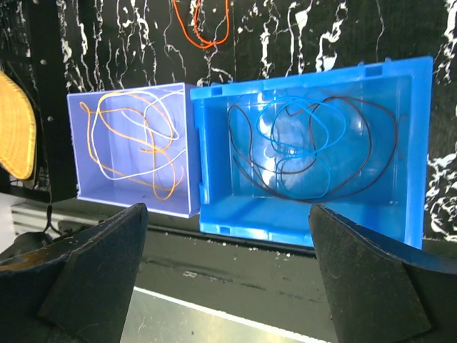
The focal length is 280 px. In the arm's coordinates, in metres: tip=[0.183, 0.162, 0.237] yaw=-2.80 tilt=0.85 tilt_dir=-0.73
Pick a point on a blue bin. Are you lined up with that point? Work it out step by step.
Blue bin: at (285, 219)
Going straight down, the gripper lands at: (316, 165)
Offset right in the picture ≈ -0.015 m
Offset up in the picture ≈ -0.050 m
Picture right, in the arm's axes = (cos(yaw), sin(yaw)) = (cos(-2.80), sin(-2.80)) = (-0.942, -0.335)
Picture up, in the arm's axes = (-sin(yaw), cos(yaw)) = (0.335, -0.942)
Move = offset right · picture right + offset up · picture up = -0.015 · (-0.942, -0.335) + (-0.050) · (0.335, -0.942) = (-0.003, 0.052) m
Goal = tip + move = (0.183, 0.162) + (-0.003, 0.052) = (0.180, 0.214) m
Distance to move = √((-0.003)² + 0.052²) = 0.052 m
Lined up (within 0.02 m)? 0.052 ≥ 0.02, so no
